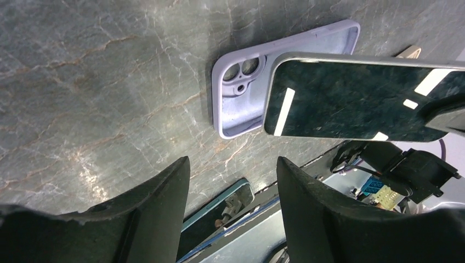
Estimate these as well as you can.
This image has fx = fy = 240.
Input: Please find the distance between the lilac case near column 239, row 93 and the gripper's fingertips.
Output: 63 millimeters
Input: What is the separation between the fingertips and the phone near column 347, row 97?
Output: 88 millimeters
